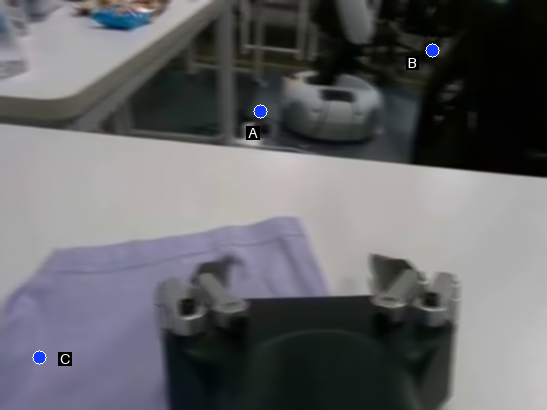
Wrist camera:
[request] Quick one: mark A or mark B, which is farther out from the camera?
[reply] Mark B.
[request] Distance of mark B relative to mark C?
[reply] 3.901 meters.
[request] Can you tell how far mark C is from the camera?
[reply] 0.178 meters.
